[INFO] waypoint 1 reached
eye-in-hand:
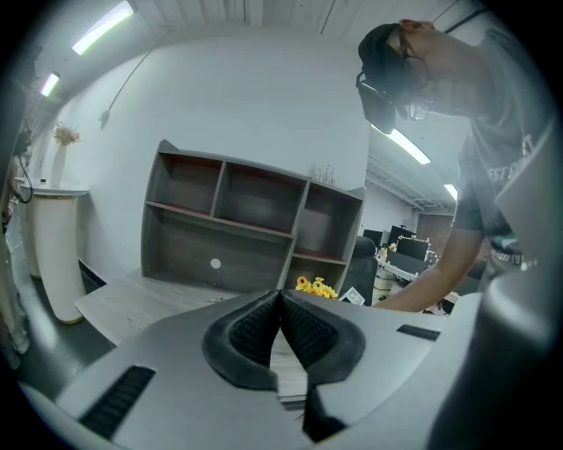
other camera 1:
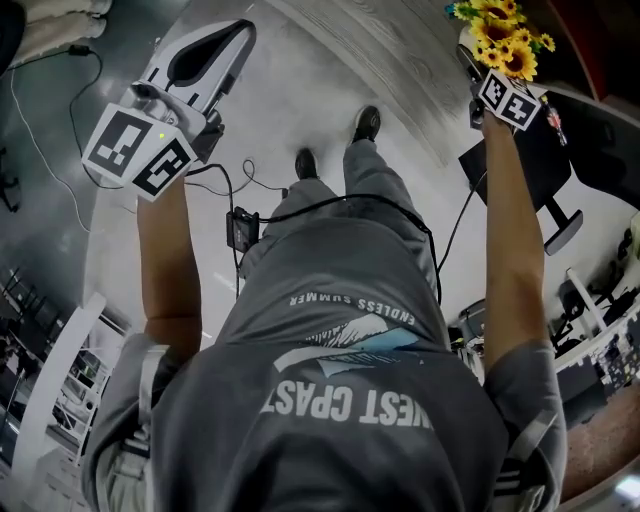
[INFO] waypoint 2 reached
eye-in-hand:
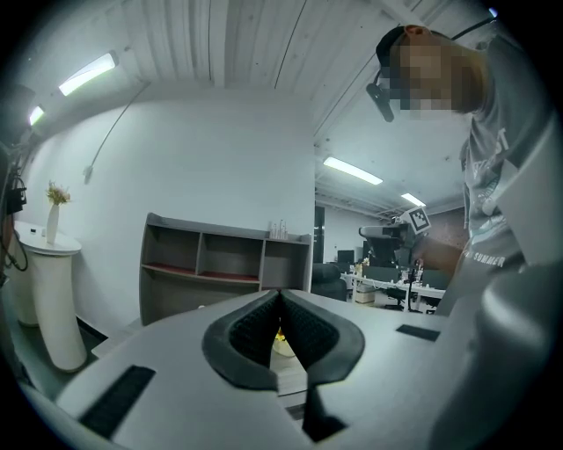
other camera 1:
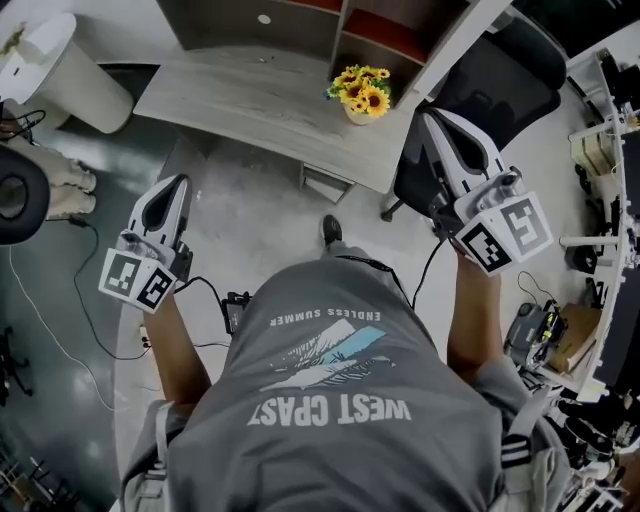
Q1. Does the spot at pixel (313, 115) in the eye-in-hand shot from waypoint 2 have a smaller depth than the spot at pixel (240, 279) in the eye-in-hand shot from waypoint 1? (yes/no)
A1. no

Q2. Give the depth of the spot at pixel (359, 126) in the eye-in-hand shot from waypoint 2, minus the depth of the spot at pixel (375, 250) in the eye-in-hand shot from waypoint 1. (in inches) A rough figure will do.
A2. 16

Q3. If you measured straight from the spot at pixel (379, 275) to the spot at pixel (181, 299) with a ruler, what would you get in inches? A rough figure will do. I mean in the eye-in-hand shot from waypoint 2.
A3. 98

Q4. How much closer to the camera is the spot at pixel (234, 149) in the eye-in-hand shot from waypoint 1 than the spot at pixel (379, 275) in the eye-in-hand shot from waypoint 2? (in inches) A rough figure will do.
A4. 53

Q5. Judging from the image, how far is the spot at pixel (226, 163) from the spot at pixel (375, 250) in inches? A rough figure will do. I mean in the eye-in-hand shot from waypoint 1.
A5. 40

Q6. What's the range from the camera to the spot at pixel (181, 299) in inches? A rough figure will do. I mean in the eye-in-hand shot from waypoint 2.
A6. 18

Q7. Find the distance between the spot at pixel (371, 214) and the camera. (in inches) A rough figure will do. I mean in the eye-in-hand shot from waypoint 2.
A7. 153

